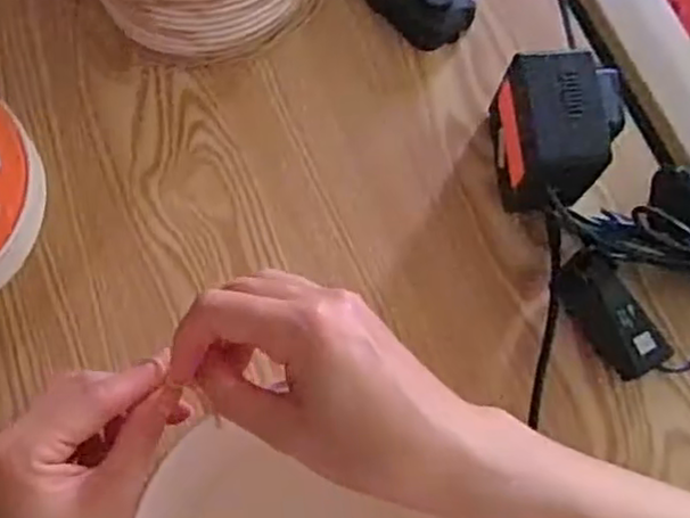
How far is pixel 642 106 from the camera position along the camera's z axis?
56.6 cm

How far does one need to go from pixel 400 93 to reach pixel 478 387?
0.687ft

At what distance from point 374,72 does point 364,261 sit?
143 mm

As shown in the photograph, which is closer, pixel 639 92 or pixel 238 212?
pixel 238 212

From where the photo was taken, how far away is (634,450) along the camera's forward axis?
18.82 inches

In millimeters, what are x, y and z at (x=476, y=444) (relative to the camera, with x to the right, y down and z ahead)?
(46, 68, 283)

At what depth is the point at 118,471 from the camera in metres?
0.29

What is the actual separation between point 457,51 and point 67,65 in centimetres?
27.6

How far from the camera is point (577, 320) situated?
484 millimetres

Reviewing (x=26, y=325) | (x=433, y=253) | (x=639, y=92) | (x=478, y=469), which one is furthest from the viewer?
(x=639, y=92)

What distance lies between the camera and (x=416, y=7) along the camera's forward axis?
55.0cm

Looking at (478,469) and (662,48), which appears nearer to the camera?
(478,469)

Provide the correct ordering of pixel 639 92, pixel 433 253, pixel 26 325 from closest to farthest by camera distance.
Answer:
pixel 26 325
pixel 433 253
pixel 639 92

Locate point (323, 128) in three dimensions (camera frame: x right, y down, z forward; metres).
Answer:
(-0.017, -0.090, 0.531)

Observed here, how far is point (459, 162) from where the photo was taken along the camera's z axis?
530 millimetres

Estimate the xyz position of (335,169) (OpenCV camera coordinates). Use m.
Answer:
(-0.009, -0.060, 0.522)

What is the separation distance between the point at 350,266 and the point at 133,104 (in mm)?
190

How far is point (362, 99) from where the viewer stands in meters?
0.54

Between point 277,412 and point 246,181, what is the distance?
0.833 ft

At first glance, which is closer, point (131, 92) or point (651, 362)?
point (651, 362)

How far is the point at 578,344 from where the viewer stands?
1.589 feet

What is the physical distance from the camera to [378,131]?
1.753ft

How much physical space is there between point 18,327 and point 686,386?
0.41 m
